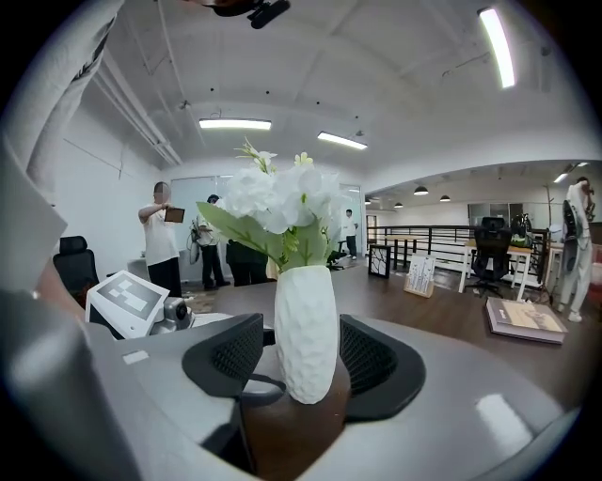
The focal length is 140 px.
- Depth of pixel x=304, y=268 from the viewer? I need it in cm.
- The camera is 12 centimeters from pixel x=304, y=268.
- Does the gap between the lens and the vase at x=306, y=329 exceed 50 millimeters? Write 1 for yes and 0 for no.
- 1
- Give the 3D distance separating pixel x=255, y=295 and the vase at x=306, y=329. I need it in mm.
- Just about 449 millimeters.
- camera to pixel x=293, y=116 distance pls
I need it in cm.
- Close to 250 centimeters.
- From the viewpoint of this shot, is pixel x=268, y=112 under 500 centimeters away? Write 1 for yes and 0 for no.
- 1
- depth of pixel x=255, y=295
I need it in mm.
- Close to 512 millimeters.
